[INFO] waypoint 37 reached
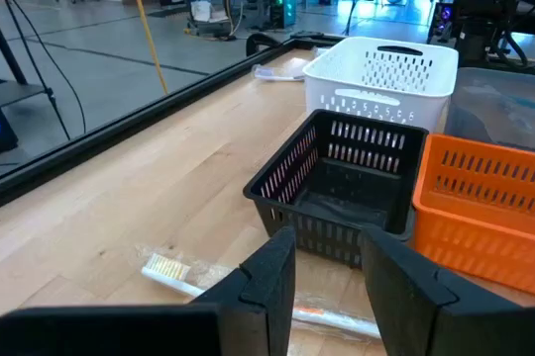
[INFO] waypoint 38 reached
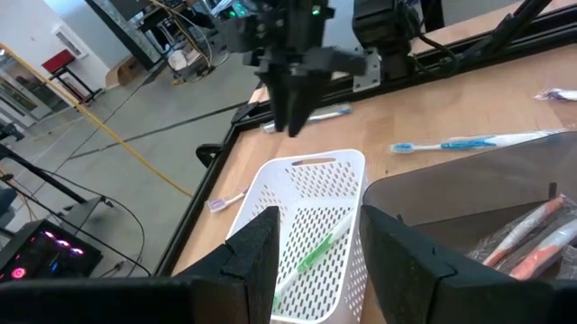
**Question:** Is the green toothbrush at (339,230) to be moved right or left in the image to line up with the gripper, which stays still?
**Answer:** left

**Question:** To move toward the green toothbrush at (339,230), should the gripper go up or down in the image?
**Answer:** down

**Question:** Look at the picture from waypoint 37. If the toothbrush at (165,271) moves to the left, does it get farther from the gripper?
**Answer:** yes

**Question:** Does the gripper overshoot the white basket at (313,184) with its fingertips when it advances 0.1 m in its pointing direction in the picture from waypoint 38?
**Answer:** no

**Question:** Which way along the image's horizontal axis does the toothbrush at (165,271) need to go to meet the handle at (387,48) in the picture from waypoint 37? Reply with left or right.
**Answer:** right

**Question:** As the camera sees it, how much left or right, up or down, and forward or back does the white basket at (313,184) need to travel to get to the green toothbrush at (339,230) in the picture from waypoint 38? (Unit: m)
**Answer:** 0.028 m right; 0.050 m down; 0.048 m back

